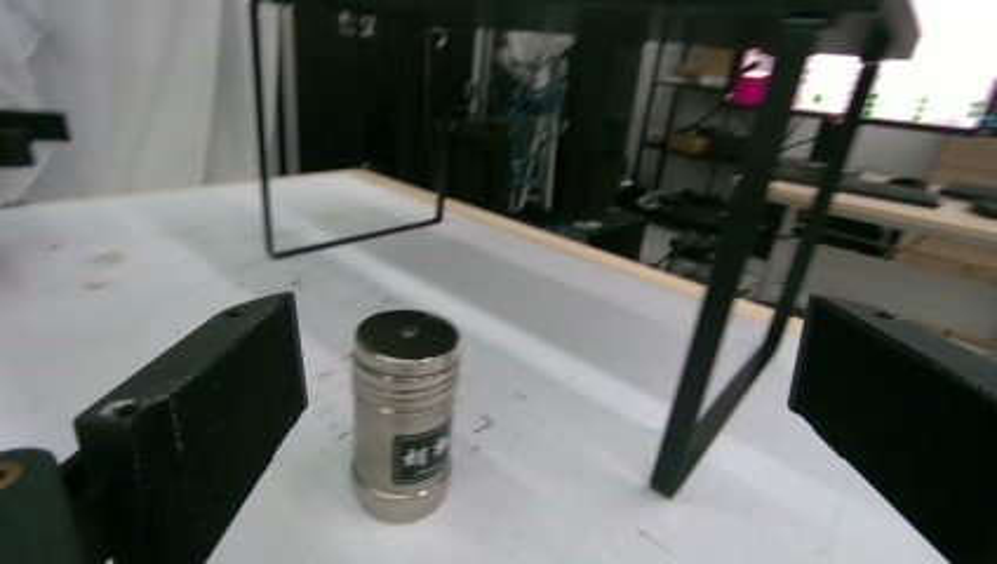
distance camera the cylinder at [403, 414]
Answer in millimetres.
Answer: Approximately 185 millimetres.
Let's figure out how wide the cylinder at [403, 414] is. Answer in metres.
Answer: Approximately 0.037 metres.
